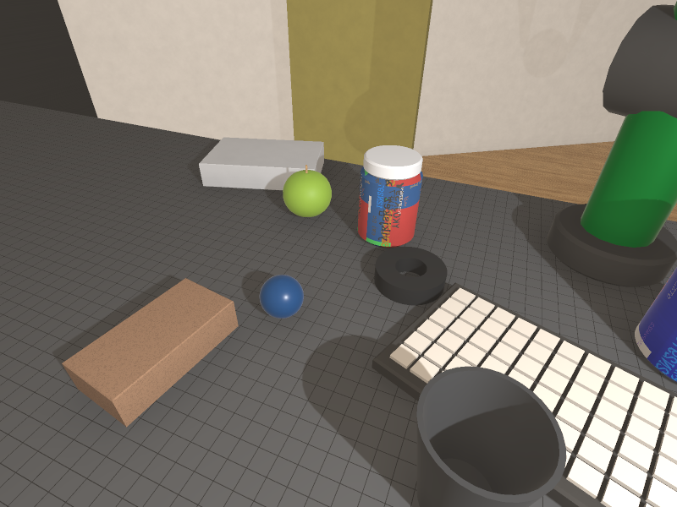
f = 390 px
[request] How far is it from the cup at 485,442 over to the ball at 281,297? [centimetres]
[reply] 18.7 cm
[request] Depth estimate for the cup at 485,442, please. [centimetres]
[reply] 24.0 cm
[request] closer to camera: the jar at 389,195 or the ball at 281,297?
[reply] the ball
